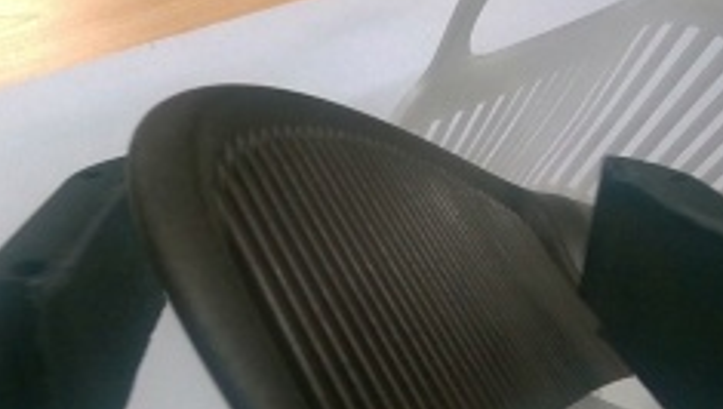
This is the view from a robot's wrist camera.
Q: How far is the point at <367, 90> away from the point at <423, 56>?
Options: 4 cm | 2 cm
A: 4 cm
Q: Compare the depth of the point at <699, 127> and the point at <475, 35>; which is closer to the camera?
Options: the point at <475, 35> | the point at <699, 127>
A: the point at <699, 127>
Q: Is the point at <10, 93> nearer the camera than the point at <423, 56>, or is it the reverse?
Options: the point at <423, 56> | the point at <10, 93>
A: the point at <10, 93>
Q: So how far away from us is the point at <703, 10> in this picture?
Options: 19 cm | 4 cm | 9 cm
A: 19 cm
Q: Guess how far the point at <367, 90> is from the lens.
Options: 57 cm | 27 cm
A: 27 cm
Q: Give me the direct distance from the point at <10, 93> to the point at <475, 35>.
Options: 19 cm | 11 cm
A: 19 cm
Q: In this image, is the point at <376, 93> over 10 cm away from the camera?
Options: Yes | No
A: Yes
